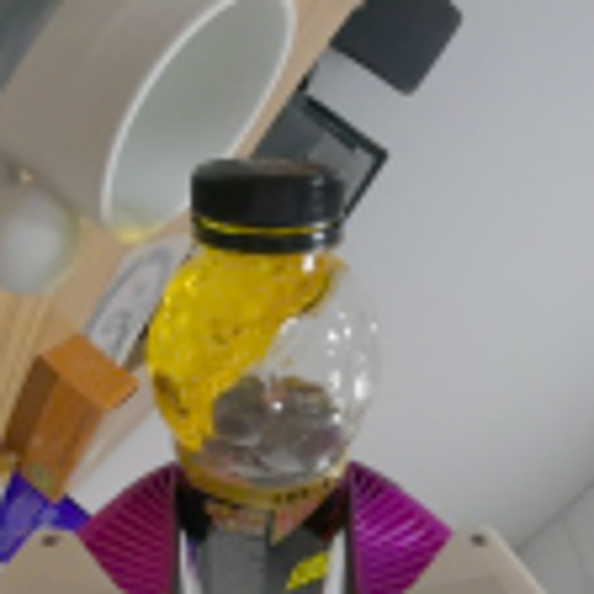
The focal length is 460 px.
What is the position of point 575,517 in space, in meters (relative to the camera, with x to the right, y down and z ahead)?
(1.382, 1.074, 1.760)

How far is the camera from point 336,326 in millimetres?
98

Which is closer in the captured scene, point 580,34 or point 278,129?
point 278,129

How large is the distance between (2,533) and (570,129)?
194.4 cm

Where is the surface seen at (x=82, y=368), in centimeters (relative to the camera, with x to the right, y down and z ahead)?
(-18.4, 6.3, 36.6)

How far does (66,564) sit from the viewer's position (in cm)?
8.0

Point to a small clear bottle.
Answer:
[262,379]

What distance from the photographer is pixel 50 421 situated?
35.0 cm

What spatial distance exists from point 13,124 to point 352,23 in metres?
1.361

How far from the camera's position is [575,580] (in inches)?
56.29

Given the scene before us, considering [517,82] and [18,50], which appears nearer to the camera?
[18,50]

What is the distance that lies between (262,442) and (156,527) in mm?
40

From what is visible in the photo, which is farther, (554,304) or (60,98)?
(554,304)

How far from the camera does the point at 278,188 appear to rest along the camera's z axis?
0.295 feet

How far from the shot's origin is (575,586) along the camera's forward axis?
1406 mm

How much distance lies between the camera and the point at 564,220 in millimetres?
1537

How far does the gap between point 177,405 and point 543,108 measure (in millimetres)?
1798

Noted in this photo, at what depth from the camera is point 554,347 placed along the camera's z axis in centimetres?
166.5
